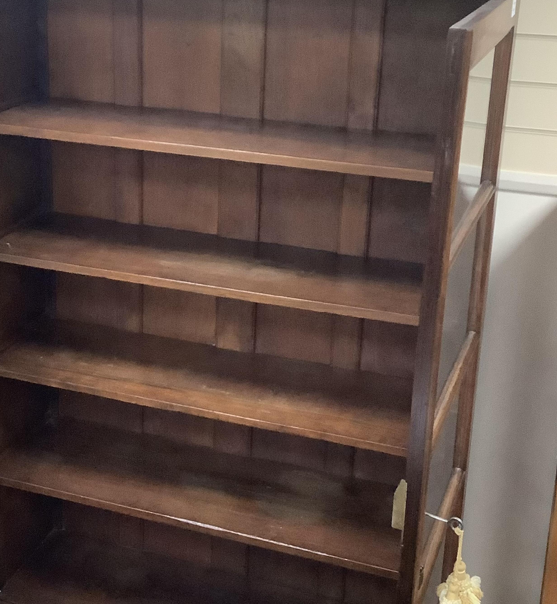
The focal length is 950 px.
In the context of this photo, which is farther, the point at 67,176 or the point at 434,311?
the point at 67,176

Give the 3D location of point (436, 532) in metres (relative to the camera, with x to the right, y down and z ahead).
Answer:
(0.30, 0.44, 1.82)

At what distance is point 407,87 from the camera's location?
1.80m

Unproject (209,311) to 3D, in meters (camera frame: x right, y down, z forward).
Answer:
(-0.15, 0.02, 2.07)

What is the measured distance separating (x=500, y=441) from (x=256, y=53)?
99 cm

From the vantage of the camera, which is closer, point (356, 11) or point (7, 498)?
point (356, 11)

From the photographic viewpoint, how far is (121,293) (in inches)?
83.4

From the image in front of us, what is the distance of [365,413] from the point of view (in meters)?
1.81

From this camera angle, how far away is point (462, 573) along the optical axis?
1650 mm

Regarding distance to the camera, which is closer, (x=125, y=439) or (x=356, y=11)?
(x=356, y=11)

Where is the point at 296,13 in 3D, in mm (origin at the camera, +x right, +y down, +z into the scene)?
(33, -548, 1822)

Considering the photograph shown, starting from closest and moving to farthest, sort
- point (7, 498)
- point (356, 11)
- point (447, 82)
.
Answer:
point (447, 82) → point (356, 11) → point (7, 498)

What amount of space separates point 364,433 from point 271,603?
647mm

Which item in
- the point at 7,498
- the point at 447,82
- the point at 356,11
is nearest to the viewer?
the point at 447,82

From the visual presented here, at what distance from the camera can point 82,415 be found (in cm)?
225

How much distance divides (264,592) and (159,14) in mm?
1308

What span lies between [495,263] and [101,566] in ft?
3.77

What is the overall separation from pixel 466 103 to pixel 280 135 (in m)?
0.47

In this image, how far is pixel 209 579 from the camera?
2233 mm

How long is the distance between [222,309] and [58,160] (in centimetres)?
49

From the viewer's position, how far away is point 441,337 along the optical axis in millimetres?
1484

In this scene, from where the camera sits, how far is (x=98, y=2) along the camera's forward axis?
1921 millimetres

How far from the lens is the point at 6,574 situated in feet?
7.05
